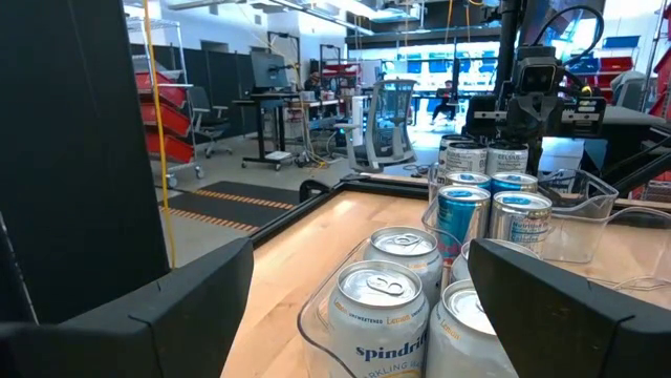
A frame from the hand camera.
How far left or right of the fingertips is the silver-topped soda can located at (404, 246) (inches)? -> 1.6 in right
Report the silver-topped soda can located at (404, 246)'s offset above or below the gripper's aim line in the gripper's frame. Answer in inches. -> 2.9 in down
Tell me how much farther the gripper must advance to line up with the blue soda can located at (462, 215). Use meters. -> ~0.219 m
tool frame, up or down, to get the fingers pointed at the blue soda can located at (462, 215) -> down
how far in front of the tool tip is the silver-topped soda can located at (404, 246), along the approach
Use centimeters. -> ~13.7 cm
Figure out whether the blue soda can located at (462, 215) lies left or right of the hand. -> right
